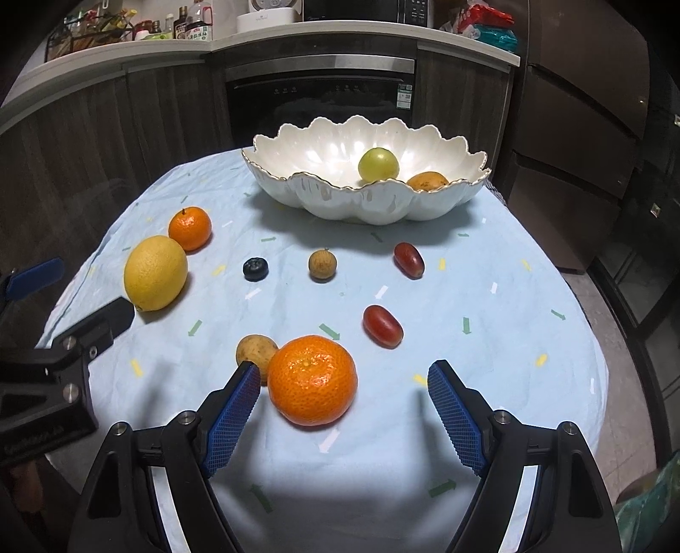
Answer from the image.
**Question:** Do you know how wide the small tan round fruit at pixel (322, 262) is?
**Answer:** 0.8 in.

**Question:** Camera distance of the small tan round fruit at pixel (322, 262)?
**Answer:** 7.4 in.

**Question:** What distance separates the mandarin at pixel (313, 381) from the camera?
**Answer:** 4.3 in.

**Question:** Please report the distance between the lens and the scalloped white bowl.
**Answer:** 13.7 in.

